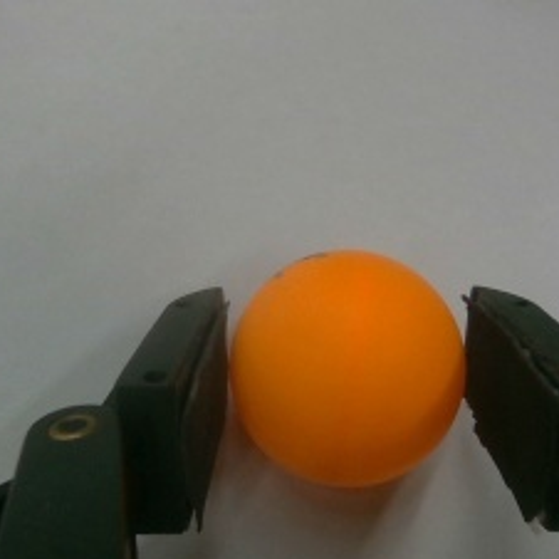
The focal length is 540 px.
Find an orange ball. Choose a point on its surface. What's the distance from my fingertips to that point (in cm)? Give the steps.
Where the fingertips would meet: at (340, 332), depth ~ 11.4 cm
Orange ball: at (347, 362), depth ~ 7.0 cm
Ahead = object depth - fingertip depth = 7.0 - 11.4 = -4.4 cm
Right of the fingertips ~ -0.3 cm
Down from the fingertips ~ 0.1 cm
Total distance = sqrt(ahead**2 + right**2 + down**2) = sqrt((-4.4)**2 + (-0.3)**2 + 0.1**2) = 4.4 cm
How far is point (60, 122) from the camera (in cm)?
14.1
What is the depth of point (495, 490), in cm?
11.1
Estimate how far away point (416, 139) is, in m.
0.16
